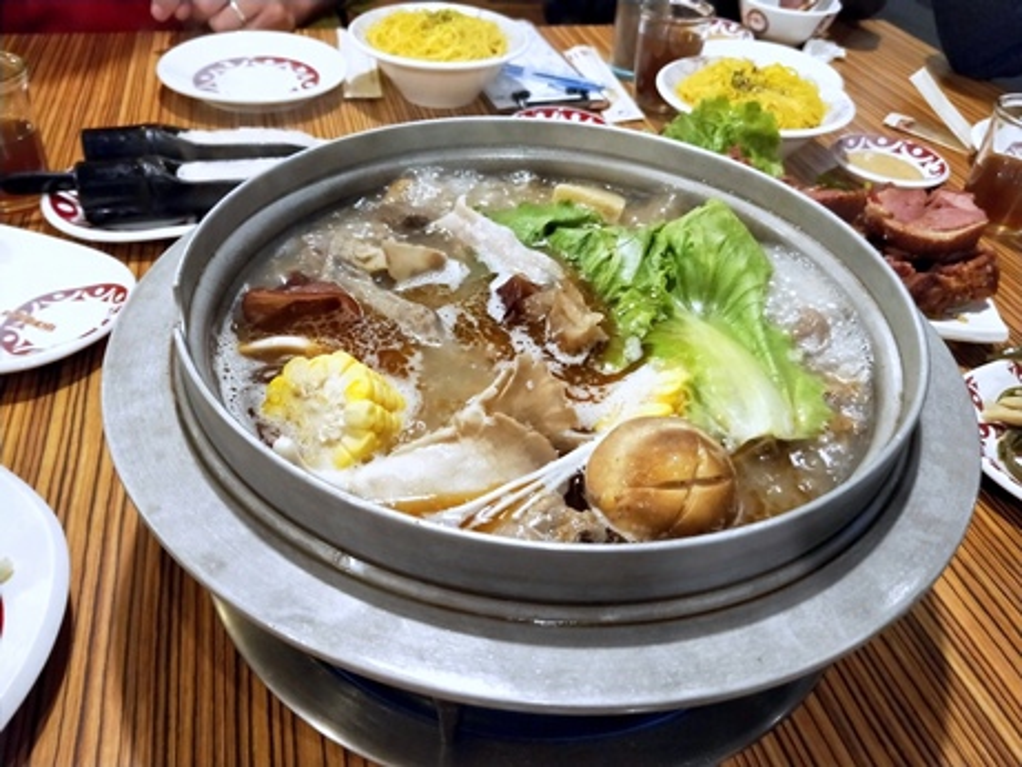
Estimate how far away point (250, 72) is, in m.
0.675
